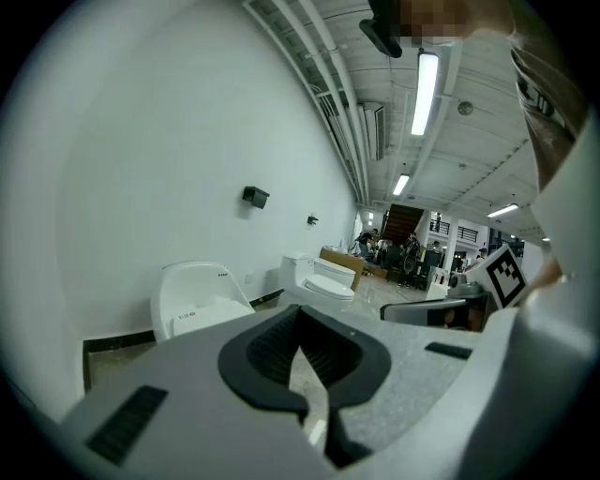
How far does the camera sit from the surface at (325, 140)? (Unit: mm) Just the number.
1951
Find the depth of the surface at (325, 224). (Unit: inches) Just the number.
102.7
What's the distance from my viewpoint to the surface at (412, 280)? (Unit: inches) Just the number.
138.6
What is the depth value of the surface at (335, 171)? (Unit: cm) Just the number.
253.3
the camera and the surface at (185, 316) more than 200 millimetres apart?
yes
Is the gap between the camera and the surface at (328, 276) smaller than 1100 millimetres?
no
